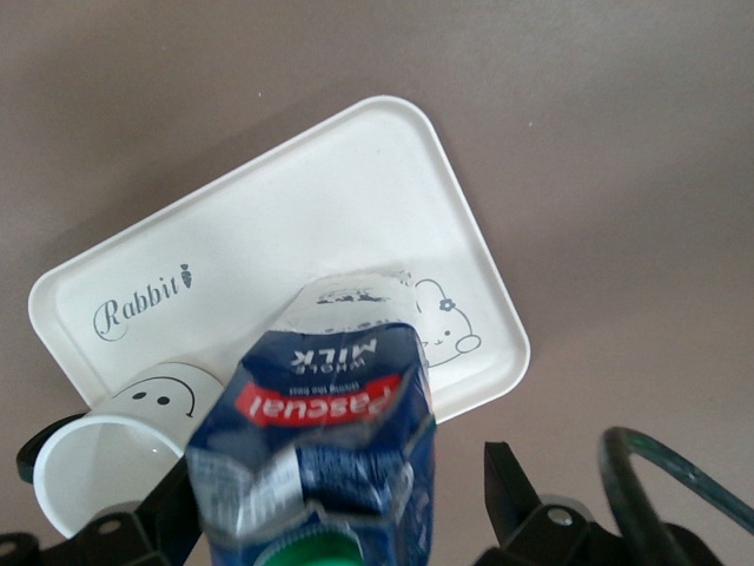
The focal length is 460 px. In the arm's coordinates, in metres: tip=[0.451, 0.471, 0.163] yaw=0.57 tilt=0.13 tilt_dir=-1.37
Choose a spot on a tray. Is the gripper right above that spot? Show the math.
Tray: at (359, 193)
Spot straight below the gripper: (372, 315)
Offset right in the picture: about -0.008 m
Offset up in the picture: about 0.084 m
Picture right, in the arm's axes = (cos(yaw), sin(yaw)) = (cos(0.57), sin(0.57)) = (0.842, 0.540)
Picture up, in the arm's axes = (-sin(yaw), cos(yaw)) = (-0.540, 0.842)
Move = offset right * picture right + offset up * picture up = -0.008 * (0.842, 0.540) + 0.084 * (-0.540, 0.842) = (-0.052, 0.066) m
Target = tip + move = (0.451, 0.471) + (-0.052, 0.066) = (0.399, 0.537) m
Length of the move = sqrt((-0.052)^2 + 0.066^2) = 0.084 m
Lined up (within 0.02 m)? 0.084 >= 0.02, so no
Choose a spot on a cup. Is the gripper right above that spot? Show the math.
Cup: at (106, 459)
Spot straight below the gripper: (372, 315)
Offset right in the picture: about -0.168 m
Offset up in the picture: about -0.077 m
Picture right, in the arm's axes = (cos(yaw), sin(yaw)) = (cos(0.57), sin(0.57)) = (0.842, 0.540)
Picture up, in the arm's axes = (-sin(yaw), cos(yaw)) = (-0.540, 0.842)
Move = offset right * picture right + offset up * picture up = -0.168 * (0.842, 0.540) + (-0.077) * (-0.540, 0.842) = (-0.100, -0.156) m
Target = tip + move = (0.451, 0.471) + (-0.100, -0.156) = (0.351, 0.315) m
Length of the move = sqrt((-0.100)^2 + (-0.156)^2) = 0.185 m
Lined up (within 0.02 m)? 0.185 >= 0.02, so no
